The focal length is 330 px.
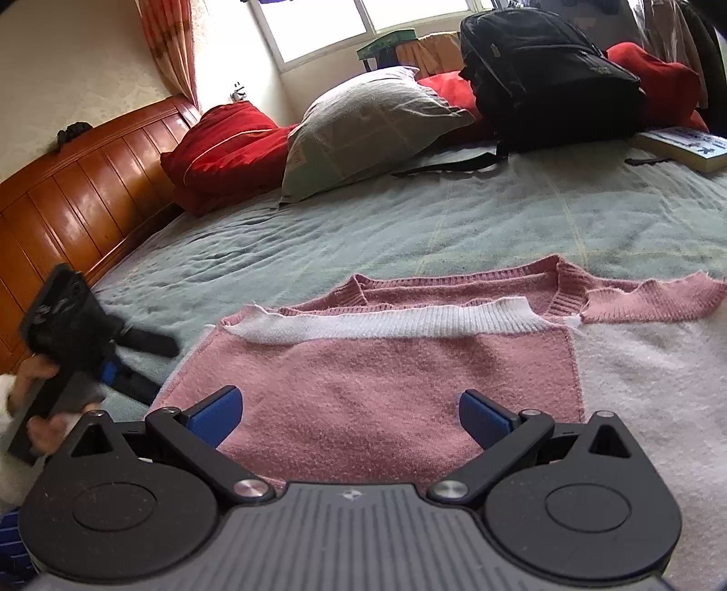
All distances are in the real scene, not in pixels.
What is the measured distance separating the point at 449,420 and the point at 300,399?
9.7 centimetres

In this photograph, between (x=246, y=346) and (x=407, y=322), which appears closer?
(x=407, y=322)

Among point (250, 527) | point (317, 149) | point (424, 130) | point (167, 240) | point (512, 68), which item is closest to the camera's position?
point (250, 527)

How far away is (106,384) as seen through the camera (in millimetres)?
225

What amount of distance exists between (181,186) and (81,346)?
1.02 m

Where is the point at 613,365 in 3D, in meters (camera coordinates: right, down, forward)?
(0.148, 0.030, 0.148)

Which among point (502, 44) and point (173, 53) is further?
point (173, 53)

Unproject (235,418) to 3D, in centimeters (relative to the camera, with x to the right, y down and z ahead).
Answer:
(-4.6, 4.2, 12.4)

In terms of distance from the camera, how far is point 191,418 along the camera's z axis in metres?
0.09

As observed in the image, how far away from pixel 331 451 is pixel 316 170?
644 mm

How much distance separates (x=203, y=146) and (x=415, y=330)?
1114mm

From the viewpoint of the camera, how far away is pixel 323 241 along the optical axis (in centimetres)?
48.2

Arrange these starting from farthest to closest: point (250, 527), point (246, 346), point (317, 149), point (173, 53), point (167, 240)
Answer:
point (173, 53), point (167, 240), point (317, 149), point (246, 346), point (250, 527)

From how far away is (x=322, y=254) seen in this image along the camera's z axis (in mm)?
444

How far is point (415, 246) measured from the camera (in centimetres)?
36.7

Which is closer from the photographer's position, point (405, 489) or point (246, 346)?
point (405, 489)

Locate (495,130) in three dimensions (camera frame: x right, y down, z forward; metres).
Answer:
(0.281, -0.357, 0.553)

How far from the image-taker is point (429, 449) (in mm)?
158

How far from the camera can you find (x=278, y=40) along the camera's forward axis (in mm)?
2032

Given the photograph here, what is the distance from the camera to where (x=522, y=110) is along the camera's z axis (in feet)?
1.47

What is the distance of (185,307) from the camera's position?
1.512 feet

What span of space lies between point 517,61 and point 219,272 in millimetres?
645

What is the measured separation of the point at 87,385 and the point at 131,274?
738 mm
